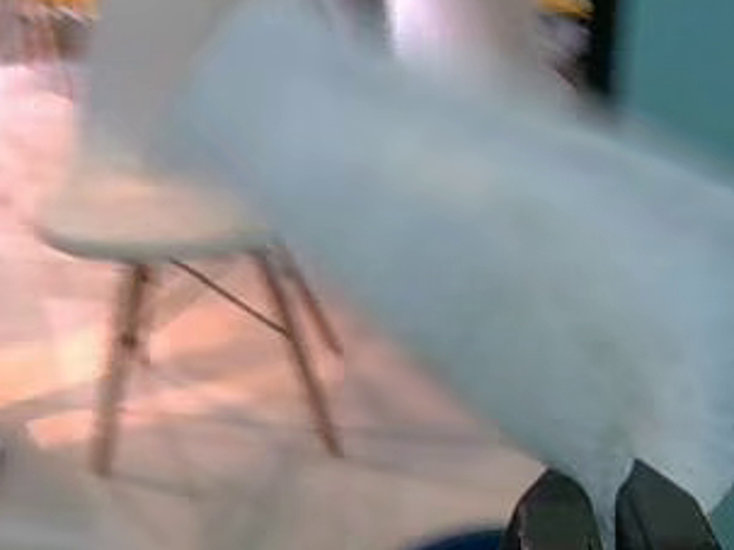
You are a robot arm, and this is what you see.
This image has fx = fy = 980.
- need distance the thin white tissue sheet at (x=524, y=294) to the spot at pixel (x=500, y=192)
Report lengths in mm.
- 15 mm
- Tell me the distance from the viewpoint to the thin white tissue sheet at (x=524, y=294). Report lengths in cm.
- 12.0 cm
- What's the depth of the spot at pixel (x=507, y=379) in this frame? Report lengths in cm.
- 11.8 cm
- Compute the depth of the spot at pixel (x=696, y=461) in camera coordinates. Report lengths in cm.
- 10.4 cm
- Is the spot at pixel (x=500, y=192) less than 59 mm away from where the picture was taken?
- no
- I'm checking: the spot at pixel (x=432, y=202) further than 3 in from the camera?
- yes
